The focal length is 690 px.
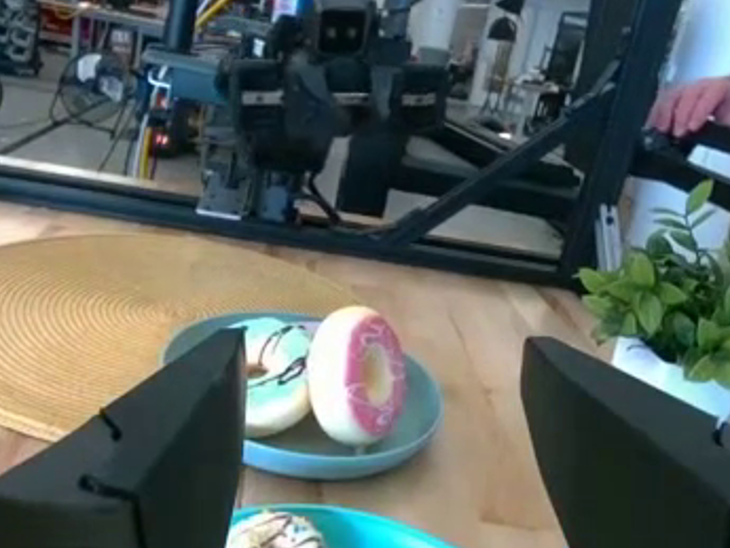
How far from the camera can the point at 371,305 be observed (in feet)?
2.145

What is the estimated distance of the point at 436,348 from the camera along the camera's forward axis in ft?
1.954

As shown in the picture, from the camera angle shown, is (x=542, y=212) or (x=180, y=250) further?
(x=542, y=212)

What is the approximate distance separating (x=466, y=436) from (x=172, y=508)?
42.3 cm

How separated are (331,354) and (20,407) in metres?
0.188

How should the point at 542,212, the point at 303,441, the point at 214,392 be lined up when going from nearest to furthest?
the point at 214,392
the point at 303,441
the point at 542,212

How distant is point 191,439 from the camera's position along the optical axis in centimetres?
7.4

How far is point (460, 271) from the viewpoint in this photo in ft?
2.610

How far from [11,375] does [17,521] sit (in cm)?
43.8

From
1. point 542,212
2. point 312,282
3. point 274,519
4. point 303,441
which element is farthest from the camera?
point 542,212

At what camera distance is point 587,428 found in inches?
3.49

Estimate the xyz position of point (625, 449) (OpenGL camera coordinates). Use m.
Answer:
(0.030, -0.020, -0.081)

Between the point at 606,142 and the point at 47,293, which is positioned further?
the point at 606,142

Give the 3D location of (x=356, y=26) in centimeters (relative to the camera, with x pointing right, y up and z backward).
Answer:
(-0.8, 20.7, -56.4)

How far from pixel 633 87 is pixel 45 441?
661 millimetres

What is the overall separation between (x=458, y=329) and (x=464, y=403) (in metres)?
0.132

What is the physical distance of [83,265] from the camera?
59.4cm

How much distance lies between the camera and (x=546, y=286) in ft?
2.636

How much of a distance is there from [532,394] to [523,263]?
72.2 centimetres

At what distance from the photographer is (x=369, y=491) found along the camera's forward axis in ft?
1.316

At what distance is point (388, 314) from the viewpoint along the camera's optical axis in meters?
0.638

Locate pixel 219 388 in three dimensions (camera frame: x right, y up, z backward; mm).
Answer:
(-18, -14, -85)

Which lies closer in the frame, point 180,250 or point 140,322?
point 140,322
